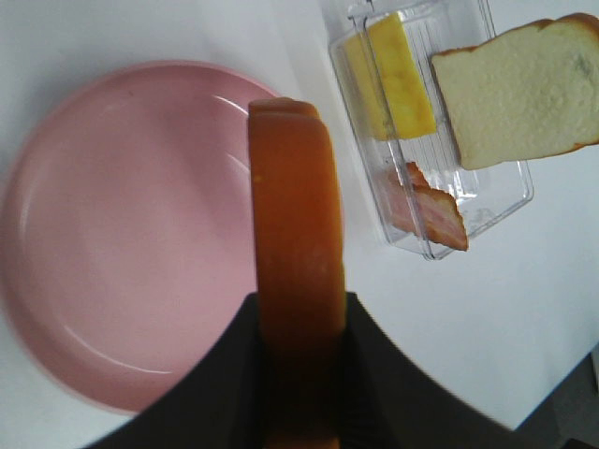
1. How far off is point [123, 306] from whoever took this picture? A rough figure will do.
28 centimeters
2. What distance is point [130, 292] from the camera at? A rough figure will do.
28 centimeters
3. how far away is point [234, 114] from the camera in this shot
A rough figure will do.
31 centimeters
